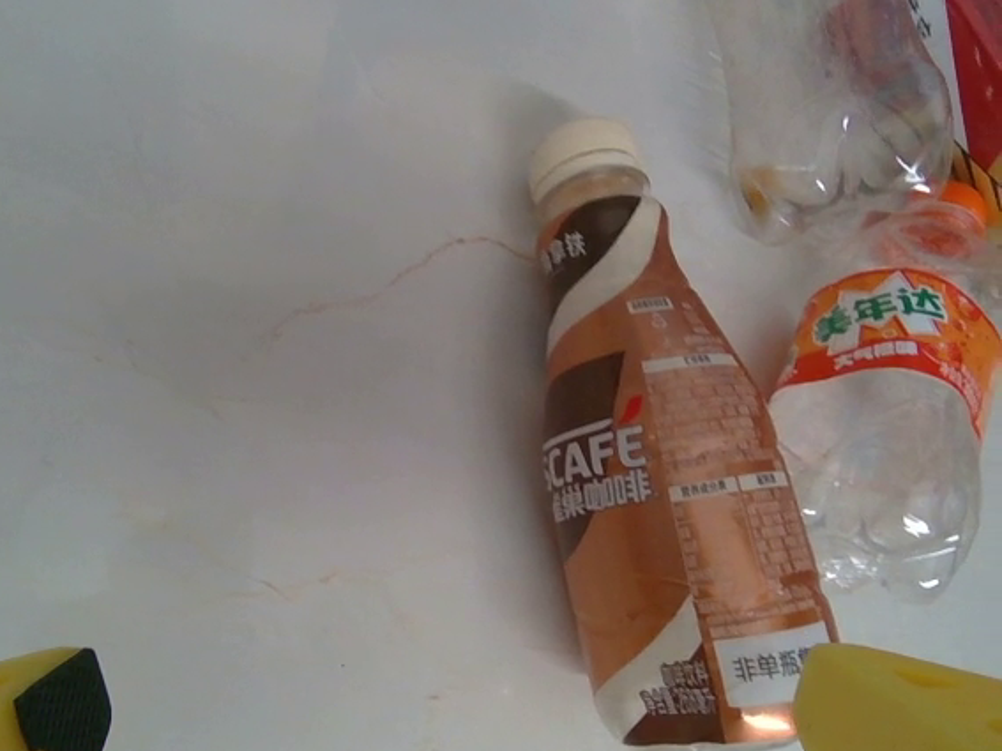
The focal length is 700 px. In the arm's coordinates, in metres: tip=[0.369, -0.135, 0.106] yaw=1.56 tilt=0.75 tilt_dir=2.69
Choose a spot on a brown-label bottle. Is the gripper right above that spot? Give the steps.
Brown-label bottle: pixel (702, 610)
Spot straight below the gripper: (321, 633)
Gap right in the image ≈ 0.068 m
Gap up in the image ≈ 0.006 m
Image right, in the arm's axes = (cos(yaw), sin(yaw)) = (cos(1.56), sin(1.56)) = (0.011, 1.000)
Image up, in the arm's axes = (-sin(yaw), cos(yaw)) = (-1.000, 0.011)
Move = gap right × image right + gap up × image up = 0.068 × (0.011, 1.000) + 0.006 × (-1.000, 0.011) = (-0.005, 0.068) m
Target = tip + move = (0.369, -0.135) + (-0.005, 0.068) = (0.364, -0.067) m
Distance to move = √((-0.005)² + 0.068²) = 0.068 m
Lined up (within 0.02 m)? 0.068 ≥ 0.02, so no
